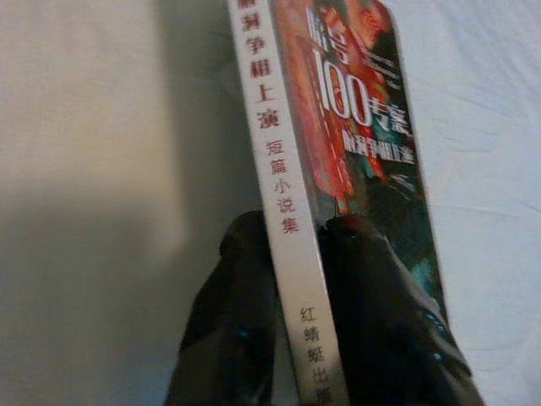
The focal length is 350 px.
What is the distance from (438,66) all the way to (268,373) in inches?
7.76

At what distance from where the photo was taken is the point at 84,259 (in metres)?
0.09

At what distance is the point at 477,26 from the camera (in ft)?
0.74

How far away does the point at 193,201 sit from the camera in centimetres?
10.5

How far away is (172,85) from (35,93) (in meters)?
0.04

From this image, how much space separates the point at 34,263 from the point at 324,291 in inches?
2.74

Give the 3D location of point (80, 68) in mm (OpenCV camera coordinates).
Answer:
(-54, -38, 95)

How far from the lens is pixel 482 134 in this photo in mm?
207

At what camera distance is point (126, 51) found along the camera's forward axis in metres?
0.10

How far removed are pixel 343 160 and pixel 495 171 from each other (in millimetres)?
131

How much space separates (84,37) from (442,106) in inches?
7.01

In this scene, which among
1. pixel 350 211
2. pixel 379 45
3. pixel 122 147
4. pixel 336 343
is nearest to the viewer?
pixel 336 343

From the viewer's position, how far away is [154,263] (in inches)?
3.79

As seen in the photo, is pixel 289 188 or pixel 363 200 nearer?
pixel 289 188

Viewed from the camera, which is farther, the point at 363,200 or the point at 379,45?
the point at 379,45

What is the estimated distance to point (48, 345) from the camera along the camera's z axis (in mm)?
81

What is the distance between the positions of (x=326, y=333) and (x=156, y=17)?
0.347 ft

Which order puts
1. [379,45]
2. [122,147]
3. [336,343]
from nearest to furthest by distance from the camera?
[336,343] → [122,147] → [379,45]

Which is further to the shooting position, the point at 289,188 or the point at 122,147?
the point at 122,147

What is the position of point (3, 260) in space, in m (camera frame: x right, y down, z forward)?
(-0.063, 0.013, 0.080)

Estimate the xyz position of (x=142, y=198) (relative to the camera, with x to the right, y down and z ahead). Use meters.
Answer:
(-0.037, -0.002, 0.098)

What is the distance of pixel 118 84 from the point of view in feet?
0.33

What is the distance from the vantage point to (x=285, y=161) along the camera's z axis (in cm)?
7.3
